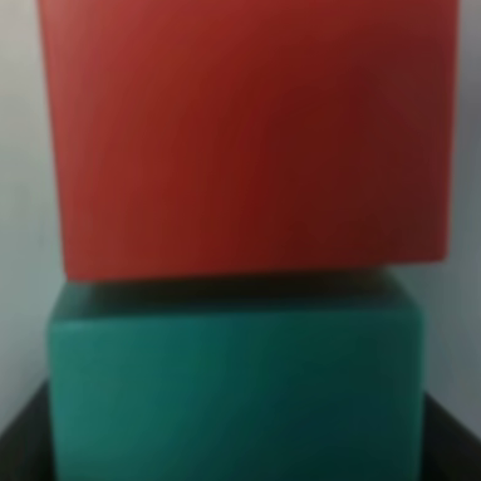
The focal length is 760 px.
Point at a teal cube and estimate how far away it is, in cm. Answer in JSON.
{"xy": [232, 407], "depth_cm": 9.5}
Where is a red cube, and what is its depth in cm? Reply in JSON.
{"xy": [245, 87], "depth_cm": 8.7}
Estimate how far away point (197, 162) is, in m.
0.089
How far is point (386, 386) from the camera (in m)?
0.095
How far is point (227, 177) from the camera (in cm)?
8.9
